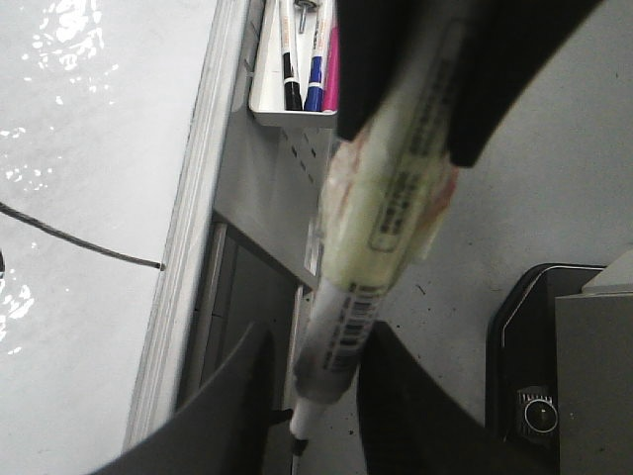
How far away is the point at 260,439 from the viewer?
0.097 meters

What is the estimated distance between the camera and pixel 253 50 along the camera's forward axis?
45.3 cm

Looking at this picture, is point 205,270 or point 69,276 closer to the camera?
point 69,276

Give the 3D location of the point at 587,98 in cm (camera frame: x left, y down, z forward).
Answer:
(-61.2, -26.9, 111.3)

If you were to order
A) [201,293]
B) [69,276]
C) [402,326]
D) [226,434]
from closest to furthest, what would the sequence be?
[226,434] → [69,276] → [201,293] → [402,326]

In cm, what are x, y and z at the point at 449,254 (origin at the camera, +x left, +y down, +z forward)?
(-28.7, 8.1, 106.1)

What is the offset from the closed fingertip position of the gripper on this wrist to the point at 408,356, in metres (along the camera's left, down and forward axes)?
(-0.019, -0.006, -0.020)

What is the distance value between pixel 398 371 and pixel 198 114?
221mm

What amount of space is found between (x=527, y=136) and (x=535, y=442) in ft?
2.131

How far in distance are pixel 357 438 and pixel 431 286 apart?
1.122ft

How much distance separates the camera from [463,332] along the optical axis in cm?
100.2

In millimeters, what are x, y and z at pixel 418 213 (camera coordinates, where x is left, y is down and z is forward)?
(-20, -1, 97)

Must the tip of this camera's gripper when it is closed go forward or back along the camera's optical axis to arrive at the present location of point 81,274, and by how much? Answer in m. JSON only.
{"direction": "forward", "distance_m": 0.108}

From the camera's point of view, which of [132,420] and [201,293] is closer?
[132,420]

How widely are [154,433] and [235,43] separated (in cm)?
26.5

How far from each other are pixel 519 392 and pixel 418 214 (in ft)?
2.698

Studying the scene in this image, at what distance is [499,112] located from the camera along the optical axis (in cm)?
8.2

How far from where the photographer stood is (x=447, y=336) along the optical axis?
1.005 meters

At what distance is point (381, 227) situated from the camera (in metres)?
0.095

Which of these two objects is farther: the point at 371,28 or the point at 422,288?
the point at 422,288

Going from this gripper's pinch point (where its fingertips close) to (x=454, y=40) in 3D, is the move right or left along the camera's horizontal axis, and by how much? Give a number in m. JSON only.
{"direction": "right", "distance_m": 0.022}

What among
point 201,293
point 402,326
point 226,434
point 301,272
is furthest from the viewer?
point 402,326

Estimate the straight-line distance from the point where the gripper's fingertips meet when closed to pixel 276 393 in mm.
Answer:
478

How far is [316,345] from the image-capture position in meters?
0.110

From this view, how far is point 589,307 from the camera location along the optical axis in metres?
0.690

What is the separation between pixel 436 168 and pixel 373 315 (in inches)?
1.40

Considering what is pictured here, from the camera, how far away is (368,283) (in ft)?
0.330
